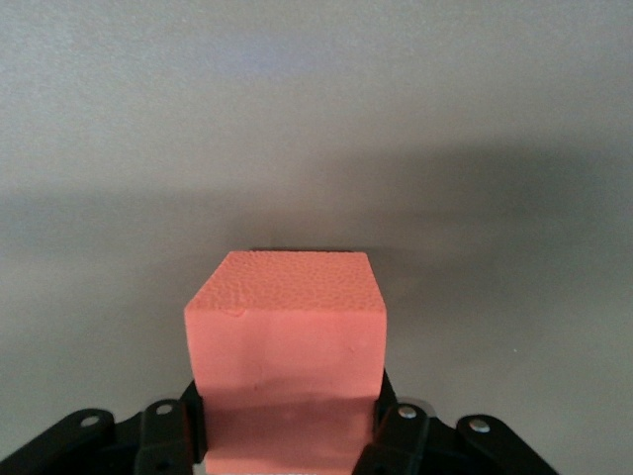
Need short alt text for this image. A coral-coloured block between black gripper fingers against a grey surface.
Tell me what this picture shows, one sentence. A pinkish-orange block with a textured top sits between two black gripper fingers, over a plain grey surface with soft shadows.
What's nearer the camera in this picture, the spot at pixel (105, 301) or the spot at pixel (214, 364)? spot at pixel (214, 364)
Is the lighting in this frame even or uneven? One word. Uneven
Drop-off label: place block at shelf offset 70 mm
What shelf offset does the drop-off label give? 70 mm
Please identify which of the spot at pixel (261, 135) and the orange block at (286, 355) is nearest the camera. orange block at (286, 355)
